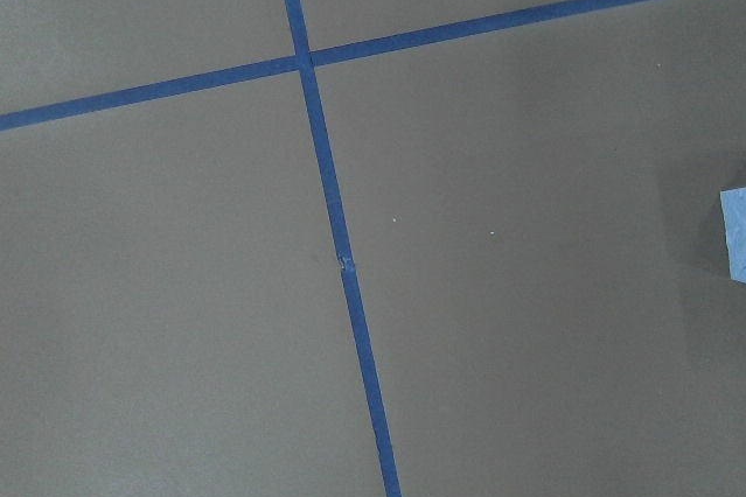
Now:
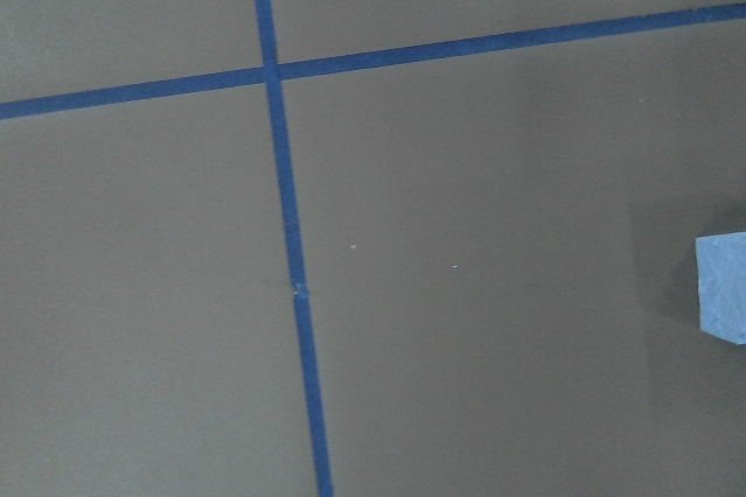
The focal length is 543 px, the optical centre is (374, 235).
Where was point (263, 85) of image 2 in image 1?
[297, 73]
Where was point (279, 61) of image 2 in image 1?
[311, 48]
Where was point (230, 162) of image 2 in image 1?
[271, 148]
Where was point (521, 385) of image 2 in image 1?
[562, 344]
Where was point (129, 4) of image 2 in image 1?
[165, 3]
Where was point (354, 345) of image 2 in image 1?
[400, 316]
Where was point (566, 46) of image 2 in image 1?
[584, 16]
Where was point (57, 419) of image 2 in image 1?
[120, 406]
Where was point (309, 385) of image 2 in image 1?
[360, 357]
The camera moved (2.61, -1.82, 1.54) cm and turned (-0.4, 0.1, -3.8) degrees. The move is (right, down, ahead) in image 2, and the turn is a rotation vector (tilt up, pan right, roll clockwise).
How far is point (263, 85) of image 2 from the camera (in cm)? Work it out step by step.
Match in image 1: (297, 73)
Lens distortion: small
Corrected for the turn = (297, 73) rotated by (0.4, -0.1, 3.8) degrees = (307, 64)
Parallax in x = 307 - 263 = 44 px
Pixels from centre = 307 - 374 = -67 px
Depth = (focal length * move right - pixels from centre * move ahead) / parallax = (543 * 2.61 - (-67) * 1.54) / 44 = (1417.23 - (-103.18)) / 44 = 1520.41 / 44 = 34.6 cm
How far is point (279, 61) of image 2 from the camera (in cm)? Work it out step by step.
Match in image 1: (311, 48)
Lens distortion: small
Corrected for the turn = (311, 48) rotated by (0.4, -0.1, 3.8) degrees = (323, 40)
Parallax in x = 323 - 279 = 44 px
Pixels from centre = 323 - 374 = -51 px
Depth = (focal length * move right - pixels from centre * move ahead) / parallax = (543 * 2.61 - (-51) * 1.54) / 44 = (1417.23 - (-78.54)) / 44 = 1495.77 / 44 = 34.0 cm
